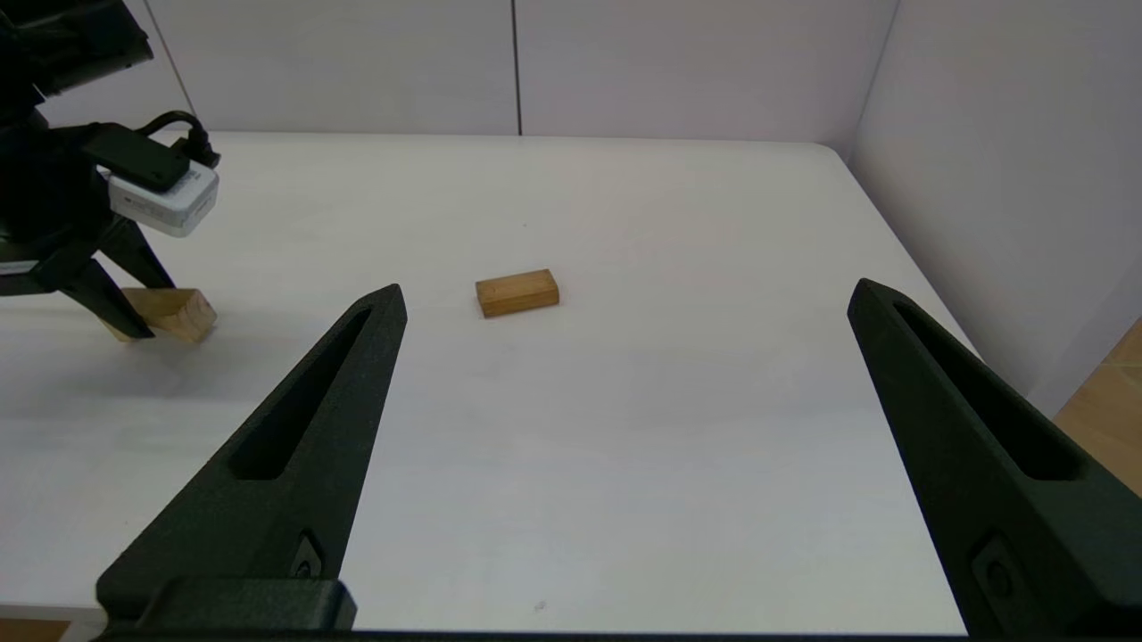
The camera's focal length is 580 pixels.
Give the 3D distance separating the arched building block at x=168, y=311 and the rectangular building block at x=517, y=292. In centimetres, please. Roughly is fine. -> 26 cm.
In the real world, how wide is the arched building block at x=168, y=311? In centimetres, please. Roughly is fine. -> 3 cm.
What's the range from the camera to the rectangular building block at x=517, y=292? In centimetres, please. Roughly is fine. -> 45 cm.
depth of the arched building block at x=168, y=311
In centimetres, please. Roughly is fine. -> 41 cm.
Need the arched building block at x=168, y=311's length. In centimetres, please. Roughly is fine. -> 5 cm.
